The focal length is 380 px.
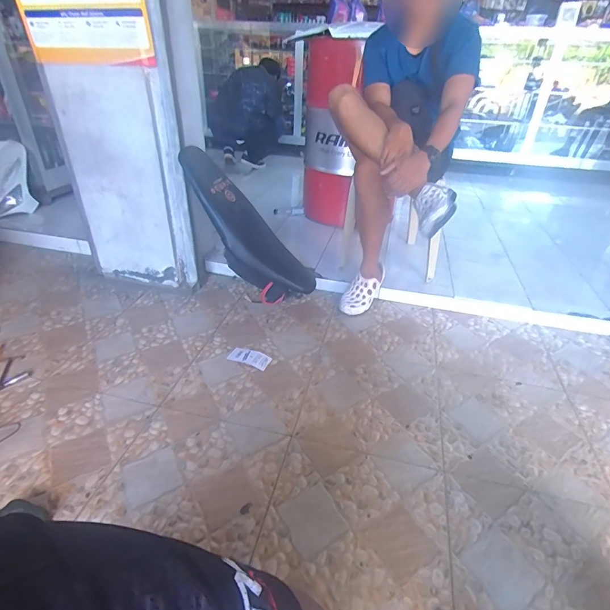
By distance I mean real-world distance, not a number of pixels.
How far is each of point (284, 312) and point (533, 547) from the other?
1.064m

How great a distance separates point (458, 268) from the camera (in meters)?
1.839

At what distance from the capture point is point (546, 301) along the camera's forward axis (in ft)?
5.500

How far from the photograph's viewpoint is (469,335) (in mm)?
1472

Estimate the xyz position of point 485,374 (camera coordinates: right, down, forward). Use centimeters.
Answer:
(61.4, 23.6, 128.1)

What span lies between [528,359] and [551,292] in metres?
0.541

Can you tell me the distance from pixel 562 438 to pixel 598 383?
0.350 m

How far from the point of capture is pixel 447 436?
106.7 centimetres

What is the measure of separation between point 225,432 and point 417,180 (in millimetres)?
962

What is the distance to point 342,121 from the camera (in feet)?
4.062

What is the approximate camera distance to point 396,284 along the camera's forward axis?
211.9 cm

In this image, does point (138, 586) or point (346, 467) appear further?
point (346, 467)

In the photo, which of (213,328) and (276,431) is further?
(213,328)

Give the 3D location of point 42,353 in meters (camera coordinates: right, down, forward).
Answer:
(-0.889, 0.164, 1.278)

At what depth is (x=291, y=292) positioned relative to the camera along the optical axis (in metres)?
1.570

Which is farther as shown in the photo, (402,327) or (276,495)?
(402,327)

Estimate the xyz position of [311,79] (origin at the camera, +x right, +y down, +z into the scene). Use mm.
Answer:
(33, -1131, 1897)

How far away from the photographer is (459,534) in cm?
84.6

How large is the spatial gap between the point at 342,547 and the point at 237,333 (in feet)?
2.694

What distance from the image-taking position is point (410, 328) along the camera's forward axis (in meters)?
1.496

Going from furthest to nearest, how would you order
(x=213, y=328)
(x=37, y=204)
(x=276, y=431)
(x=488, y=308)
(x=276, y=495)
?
(x=37, y=204), (x=488, y=308), (x=213, y=328), (x=276, y=431), (x=276, y=495)

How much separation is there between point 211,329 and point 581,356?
4.543ft

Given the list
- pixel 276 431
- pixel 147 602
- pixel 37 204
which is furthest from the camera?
pixel 37 204
